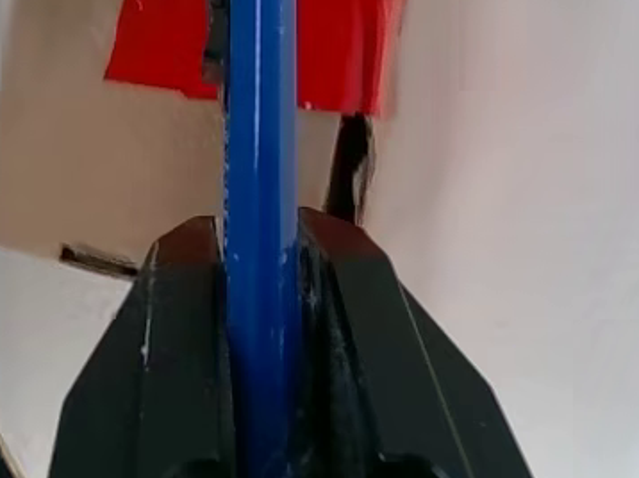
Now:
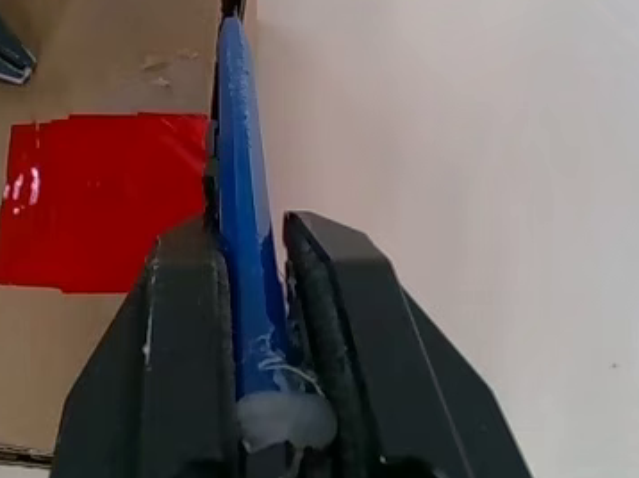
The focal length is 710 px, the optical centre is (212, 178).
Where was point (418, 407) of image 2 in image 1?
on the gripper
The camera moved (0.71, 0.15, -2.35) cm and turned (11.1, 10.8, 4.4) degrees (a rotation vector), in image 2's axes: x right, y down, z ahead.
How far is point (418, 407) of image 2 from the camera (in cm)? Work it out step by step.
In image 1: it moves with the camera, so can't triangulate
Estimated depth ~ 6.1 cm
